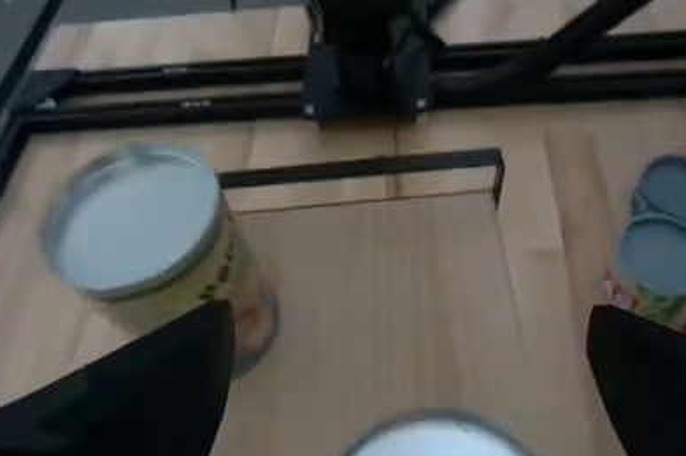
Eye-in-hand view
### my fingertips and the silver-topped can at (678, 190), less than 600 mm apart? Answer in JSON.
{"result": true}

